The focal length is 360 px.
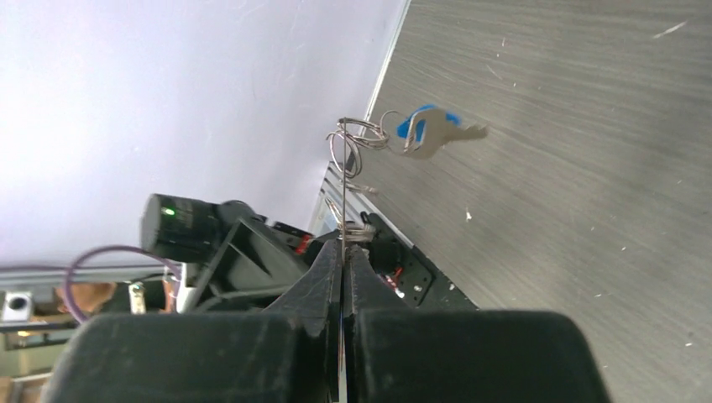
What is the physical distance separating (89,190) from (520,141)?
0.727 meters

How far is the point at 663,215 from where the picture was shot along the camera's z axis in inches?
13.41

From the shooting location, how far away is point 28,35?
520 mm

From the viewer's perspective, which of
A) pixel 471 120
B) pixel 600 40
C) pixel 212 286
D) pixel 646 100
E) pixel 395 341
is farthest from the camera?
pixel 471 120

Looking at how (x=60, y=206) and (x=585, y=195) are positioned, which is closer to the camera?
(x=585, y=195)

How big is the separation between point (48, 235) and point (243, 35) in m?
0.515

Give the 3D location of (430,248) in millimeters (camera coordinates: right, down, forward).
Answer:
(127, 68, 589)

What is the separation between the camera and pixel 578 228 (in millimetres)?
404

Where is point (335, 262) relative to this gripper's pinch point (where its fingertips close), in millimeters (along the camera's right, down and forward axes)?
(-2, 0, -33)

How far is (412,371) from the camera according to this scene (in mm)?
31

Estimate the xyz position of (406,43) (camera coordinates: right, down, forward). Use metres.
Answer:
(0.101, -0.299, 0.665)

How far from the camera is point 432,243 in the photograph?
585 millimetres

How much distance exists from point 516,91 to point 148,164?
0.642 metres

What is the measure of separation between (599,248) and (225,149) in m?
0.649

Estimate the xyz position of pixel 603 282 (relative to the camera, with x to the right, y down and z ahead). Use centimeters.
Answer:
(26.6, 8.1, 38.0)

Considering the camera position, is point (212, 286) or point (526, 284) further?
point (526, 284)

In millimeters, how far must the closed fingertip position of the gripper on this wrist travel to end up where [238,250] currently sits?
155

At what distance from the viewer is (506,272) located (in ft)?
1.556

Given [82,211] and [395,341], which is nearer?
[395,341]

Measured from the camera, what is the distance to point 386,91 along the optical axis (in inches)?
27.90

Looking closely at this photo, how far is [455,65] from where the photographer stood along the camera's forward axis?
0.564m

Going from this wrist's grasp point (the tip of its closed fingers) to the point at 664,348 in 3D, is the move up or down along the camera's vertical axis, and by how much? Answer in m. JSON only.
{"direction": "down", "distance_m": 0.115}

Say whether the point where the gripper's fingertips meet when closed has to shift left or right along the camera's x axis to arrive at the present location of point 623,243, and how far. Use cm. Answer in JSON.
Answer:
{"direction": "right", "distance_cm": 28.0}

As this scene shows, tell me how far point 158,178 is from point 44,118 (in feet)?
0.633

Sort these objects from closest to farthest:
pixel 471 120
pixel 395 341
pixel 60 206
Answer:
pixel 395 341
pixel 471 120
pixel 60 206

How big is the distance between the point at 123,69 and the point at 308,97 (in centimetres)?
33.2

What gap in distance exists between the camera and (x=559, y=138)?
42.5 cm
